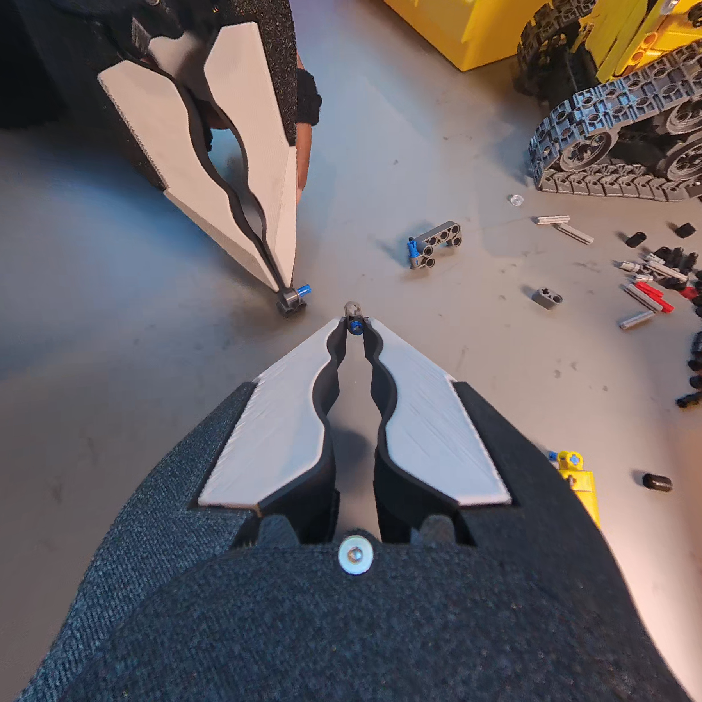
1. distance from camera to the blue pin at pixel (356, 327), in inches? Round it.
6
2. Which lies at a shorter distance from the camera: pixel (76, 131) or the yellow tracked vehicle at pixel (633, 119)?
yellow tracked vehicle at pixel (633, 119)
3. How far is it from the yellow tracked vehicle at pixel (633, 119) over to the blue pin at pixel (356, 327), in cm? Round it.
21
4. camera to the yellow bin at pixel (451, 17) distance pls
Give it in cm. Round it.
25
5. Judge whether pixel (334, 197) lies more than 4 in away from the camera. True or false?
true
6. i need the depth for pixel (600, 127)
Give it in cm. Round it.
18
